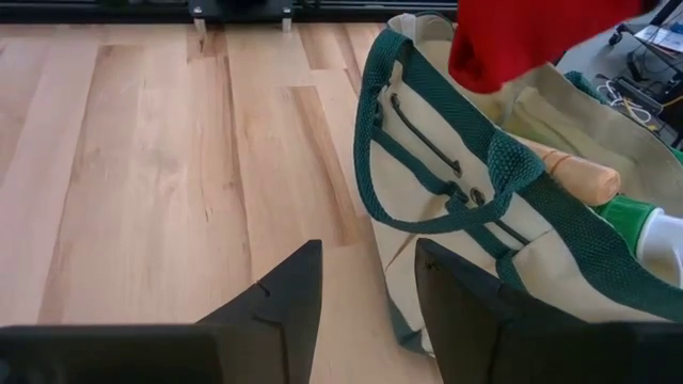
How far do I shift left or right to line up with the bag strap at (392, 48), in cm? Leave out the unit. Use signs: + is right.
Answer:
1.9
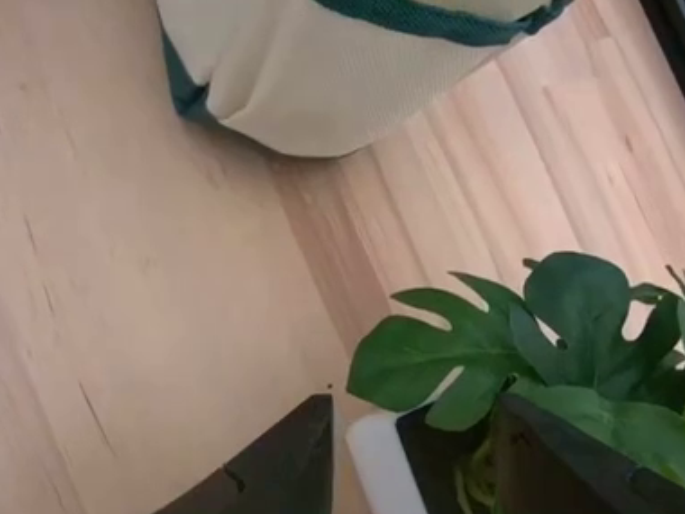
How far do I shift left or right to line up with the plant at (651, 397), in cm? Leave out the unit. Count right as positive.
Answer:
6.2
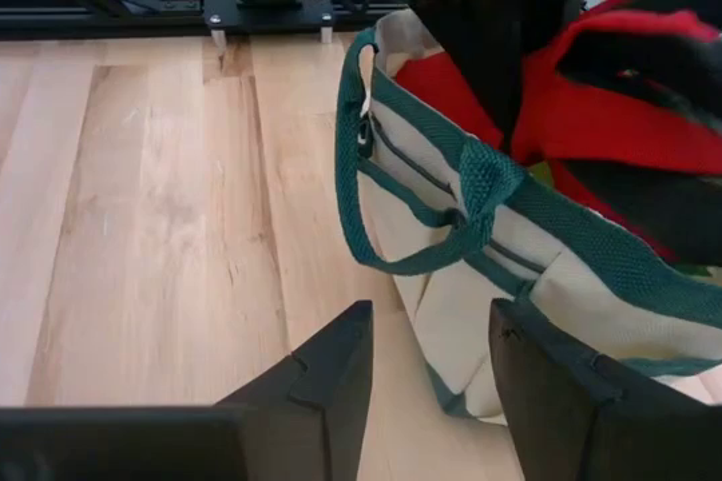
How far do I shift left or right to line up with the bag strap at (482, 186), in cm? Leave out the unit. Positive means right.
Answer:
2.0
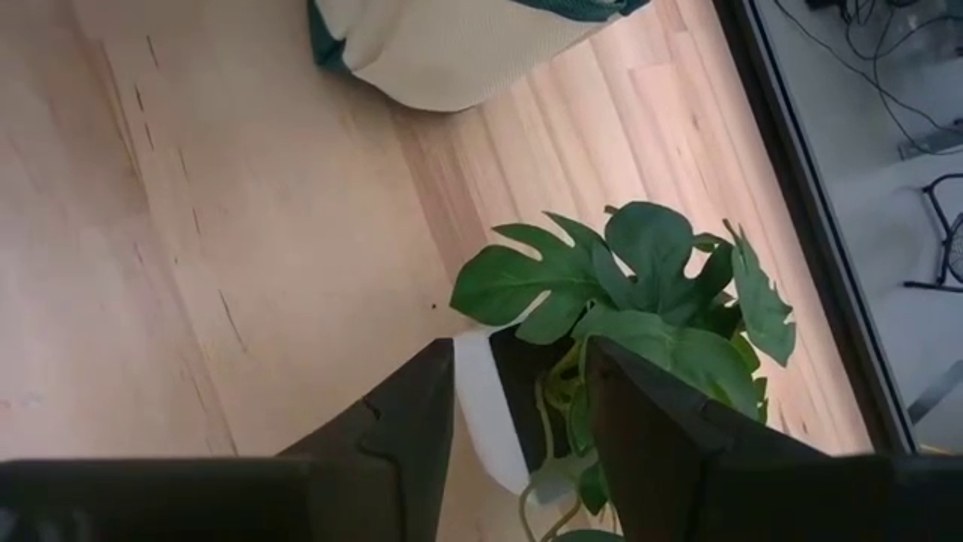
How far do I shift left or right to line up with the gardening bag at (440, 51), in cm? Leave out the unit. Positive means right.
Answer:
-2.5
